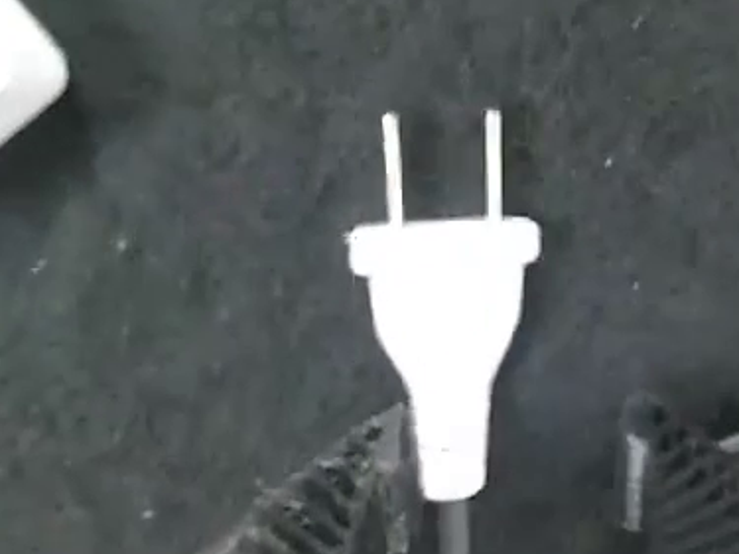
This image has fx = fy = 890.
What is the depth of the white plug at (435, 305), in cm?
11.3
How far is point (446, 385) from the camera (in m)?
0.12
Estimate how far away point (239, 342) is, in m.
0.12
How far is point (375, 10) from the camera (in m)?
0.11
